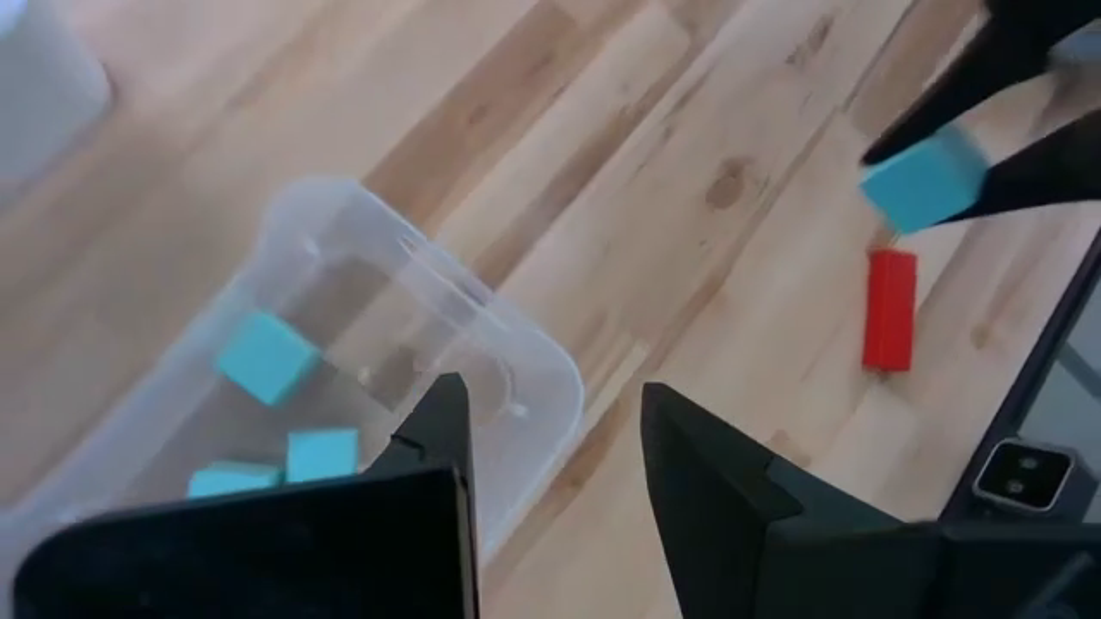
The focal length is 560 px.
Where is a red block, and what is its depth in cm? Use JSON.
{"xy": [891, 277], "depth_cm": 34.3}
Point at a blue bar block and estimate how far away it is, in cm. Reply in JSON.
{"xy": [922, 186], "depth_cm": 19.8}
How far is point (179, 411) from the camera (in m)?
0.250
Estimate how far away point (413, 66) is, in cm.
28.7
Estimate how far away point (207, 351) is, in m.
0.254
